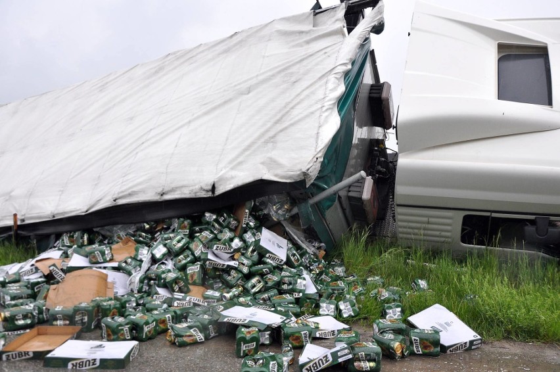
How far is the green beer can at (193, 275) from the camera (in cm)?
399.4
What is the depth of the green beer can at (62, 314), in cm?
331.8
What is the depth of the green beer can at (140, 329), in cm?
318.0
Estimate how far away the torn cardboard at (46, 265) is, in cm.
428.9
